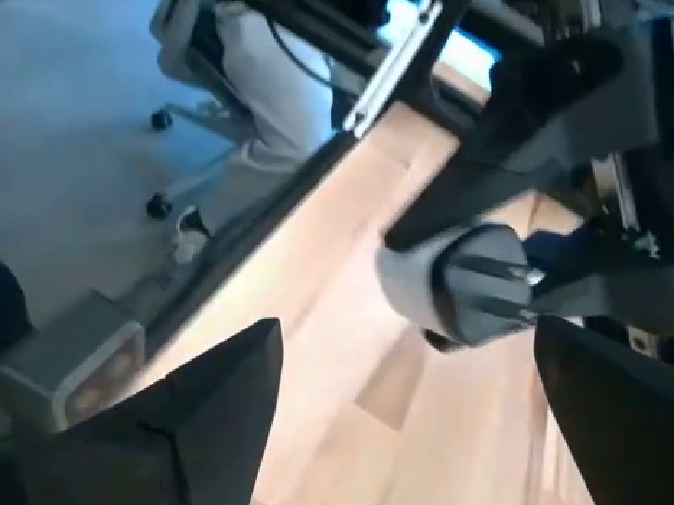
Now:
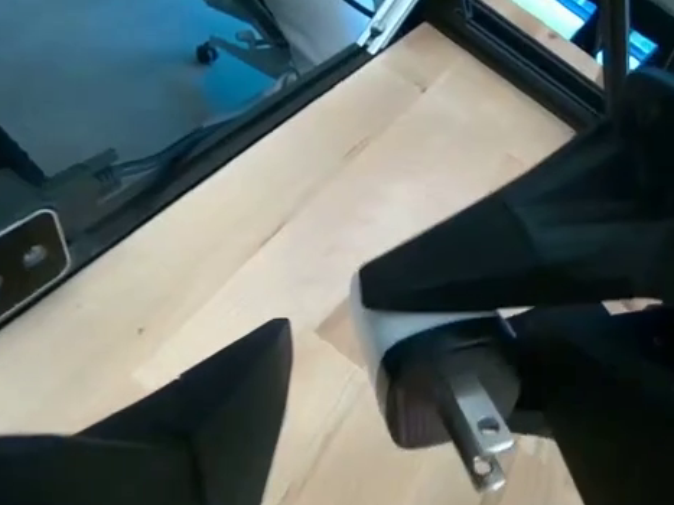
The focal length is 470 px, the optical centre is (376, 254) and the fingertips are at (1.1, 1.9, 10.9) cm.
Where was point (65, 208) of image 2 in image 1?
[140, 316]
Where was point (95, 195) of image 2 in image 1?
[158, 298]
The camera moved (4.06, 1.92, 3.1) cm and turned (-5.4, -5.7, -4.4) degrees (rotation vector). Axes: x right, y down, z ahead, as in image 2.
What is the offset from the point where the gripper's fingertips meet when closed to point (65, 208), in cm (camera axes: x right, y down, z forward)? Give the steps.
In image 1: (140, 316)
Lens distortion: small
Without the rotation = (140, 316) rotated by (5.4, 5.7, 4.4) degrees = (195, 254)
Disparity in x = 195 - 65 = 130 px
Pixels from centre = 195 - 376 = -181 px
Depth = (focal length * move right - pixels from centre * move ahead) / disparity = (470 * 4.06 - (-181) * 3.1) / 130 = (1908.2 - (-561.1)) / 130 = 2469.3 / 130 = 19.0 cm
Right of the camera = (x - centre x) * depth / focal length = (65 - 376) * 19.0 / 470 = -12.6 cm
Down from the camera = (y - centre y) * depth / focal length = (208 - 254) * 19.0 / 470 = -1.9 cm
From the fingertips = (right, down, depth) - fingertips = (-12.6, -1.9, 19.0) - (1.1, 1.9, 10.9) = (-13.7, -3.8, 8.1) cm
Is that point where the fingertips would close? no
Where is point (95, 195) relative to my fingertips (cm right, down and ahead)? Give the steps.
In image 1: (158, 298)
Lens distortion: small
Without the rotation = (158, 298) rotated by (5.4, 5.7, 4.4) degrees = (212, 238)
Disparity in x = 212 - 95 = 117 px
Pixels from centre = 212 - 376 = -164 px
Depth = (focal length * move right - pixels from centre * move ahead) / disparity = (470 * 4.06 - (-164) * 3.1) / 117 = (1908.2 - (-508.4)) / 117 = 2416.6 / 117 = 20.7 cm
Right of the camera = (x - centre x) * depth / focal length = (95 - 376) * 20.7 / 470 = -12.4 cm
Down from the camera = (y - centre y) * depth / focal length = (195 - 254) * 20.7 / 470 = -2.6 cm
From the fingertips = (right, down, depth) - fingertips = (-12.4, -2.6, 20.7) - (1.1, 1.9, 10.9) = (-13.5, -4.5, 9.8) cm
Is that point where the fingertips would close? no
